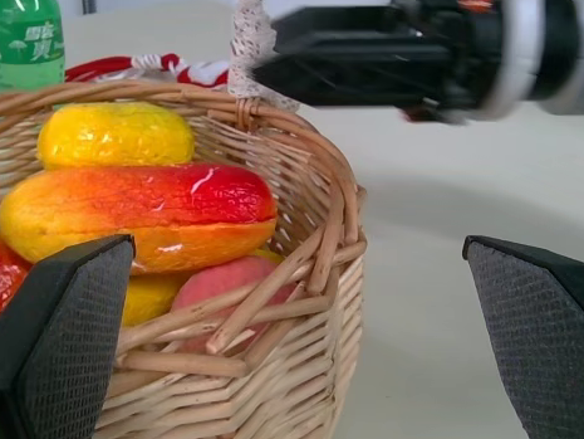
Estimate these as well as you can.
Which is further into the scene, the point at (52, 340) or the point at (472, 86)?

the point at (472, 86)

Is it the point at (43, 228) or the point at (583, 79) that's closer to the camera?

the point at (43, 228)

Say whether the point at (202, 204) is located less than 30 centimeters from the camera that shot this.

yes

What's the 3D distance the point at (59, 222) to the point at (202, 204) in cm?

5.5 centimeters

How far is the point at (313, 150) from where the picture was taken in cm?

21.5 centimeters

